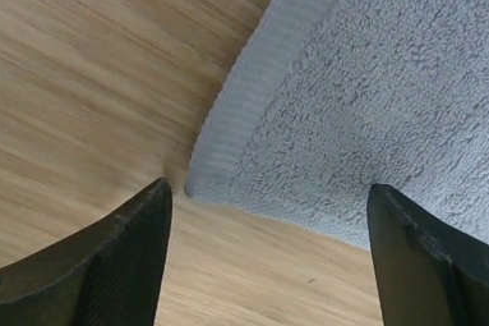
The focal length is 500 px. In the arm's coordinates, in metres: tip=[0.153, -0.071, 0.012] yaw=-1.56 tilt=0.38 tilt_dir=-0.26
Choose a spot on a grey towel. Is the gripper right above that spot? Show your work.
Grey towel: pixel (471, 41)
Where the gripper would land: (271, 186)
Gap right in the picture ~ 0.053 m
Gap up in the picture ~ 0.045 m
Picture right, in the arm's axes = (cos(yaw), sin(yaw)) = (cos(-1.56), sin(-1.56)) = (0.011, -1.000)
Picture up, in the arm's axes = (-sin(yaw), cos(yaw)) = (1.000, 0.011)
Move = gap right * picture right + gap up * picture up = 0.053 * (0.011, -1.000) + 0.045 * (1.000, 0.011) = (0.046, -0.053) m
New position = tip + move = (0.153, -0.071) + (0.046, -0.053) = (0.199, -0.124) m
Distance to move = sqrt(0.046**2 + (-0.053)**2) = 0.070 m
Lined up (within 0.02 m)? 0.070 >= 0.02, so no
